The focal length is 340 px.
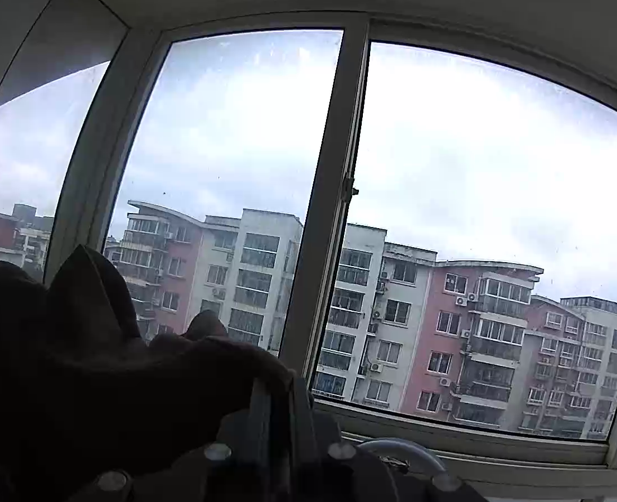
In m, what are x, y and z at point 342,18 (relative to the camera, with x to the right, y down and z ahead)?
(0.098, -0.592, 0.719)

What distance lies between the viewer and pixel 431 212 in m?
0.621

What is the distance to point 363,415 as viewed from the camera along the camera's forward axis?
601mm

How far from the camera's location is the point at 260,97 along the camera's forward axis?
2.472ft

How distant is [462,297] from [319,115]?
475mm

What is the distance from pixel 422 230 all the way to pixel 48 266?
0.948 meters

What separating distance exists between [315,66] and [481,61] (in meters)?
0.396

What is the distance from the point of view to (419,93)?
2.161 feet

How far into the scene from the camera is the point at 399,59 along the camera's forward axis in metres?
0.681

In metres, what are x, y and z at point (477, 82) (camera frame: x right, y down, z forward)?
(0.382, -0.386, 0.634)

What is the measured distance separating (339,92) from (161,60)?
0.568 meters

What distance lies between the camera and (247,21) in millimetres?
790

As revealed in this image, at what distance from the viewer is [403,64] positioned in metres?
0.678

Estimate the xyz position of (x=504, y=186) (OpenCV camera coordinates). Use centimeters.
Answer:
(38.8, -13.8, 59.1)

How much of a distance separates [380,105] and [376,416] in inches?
24.86

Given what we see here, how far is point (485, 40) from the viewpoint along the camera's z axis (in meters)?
0.648

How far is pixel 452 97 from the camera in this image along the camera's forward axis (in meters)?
0.641

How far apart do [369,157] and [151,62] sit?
72.4 centimetres
